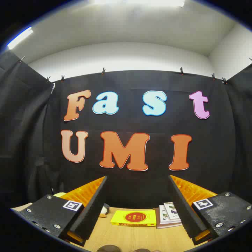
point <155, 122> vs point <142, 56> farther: Point <142, 56>
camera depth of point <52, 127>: 104 cm
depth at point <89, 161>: 85 cm
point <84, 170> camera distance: 84 cm
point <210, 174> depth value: 63 cm
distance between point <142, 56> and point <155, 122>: 118 cm
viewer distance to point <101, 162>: 82 cm
